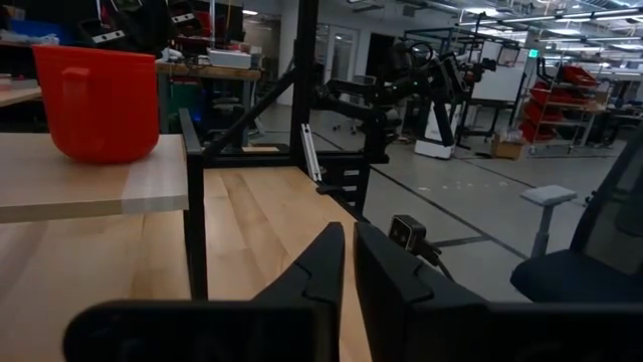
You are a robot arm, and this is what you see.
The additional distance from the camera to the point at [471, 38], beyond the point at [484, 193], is 67 inches.
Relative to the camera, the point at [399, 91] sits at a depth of 36 inches.
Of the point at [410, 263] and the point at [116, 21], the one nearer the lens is the point at [410, 263].
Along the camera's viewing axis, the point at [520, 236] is 88 inches out.
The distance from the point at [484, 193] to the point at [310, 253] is 129 inches.
